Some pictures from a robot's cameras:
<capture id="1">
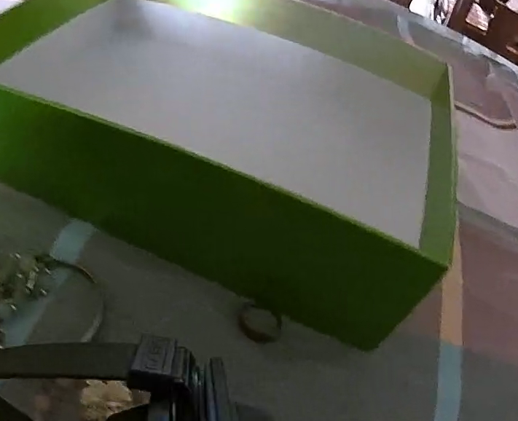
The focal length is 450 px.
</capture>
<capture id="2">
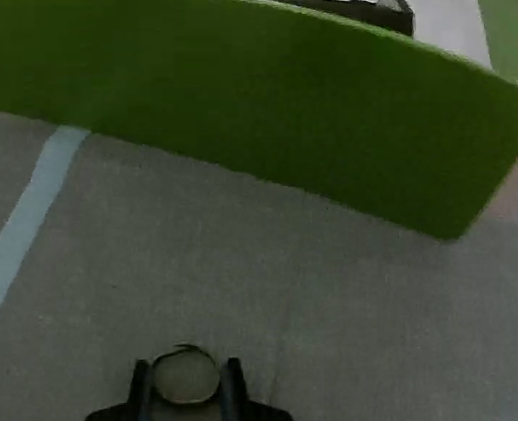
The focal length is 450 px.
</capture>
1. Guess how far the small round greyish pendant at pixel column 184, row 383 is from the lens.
12.3 centimetres
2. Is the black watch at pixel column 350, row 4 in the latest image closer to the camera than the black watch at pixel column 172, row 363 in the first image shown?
nope
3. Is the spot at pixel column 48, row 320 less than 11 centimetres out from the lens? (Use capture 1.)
nope
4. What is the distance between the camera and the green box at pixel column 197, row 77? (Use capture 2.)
13.5 centimetres
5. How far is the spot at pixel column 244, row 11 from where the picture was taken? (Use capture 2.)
11.1 centimetres
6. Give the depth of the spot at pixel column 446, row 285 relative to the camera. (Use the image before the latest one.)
25.3 centimetres
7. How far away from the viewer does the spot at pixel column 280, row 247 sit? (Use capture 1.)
18.2 centimetres
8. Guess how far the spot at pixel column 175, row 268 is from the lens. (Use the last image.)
14.6 centimetres
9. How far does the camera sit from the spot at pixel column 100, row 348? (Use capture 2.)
12.8 centimetres
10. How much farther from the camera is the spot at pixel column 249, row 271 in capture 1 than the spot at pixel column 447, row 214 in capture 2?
5.2 centimetres
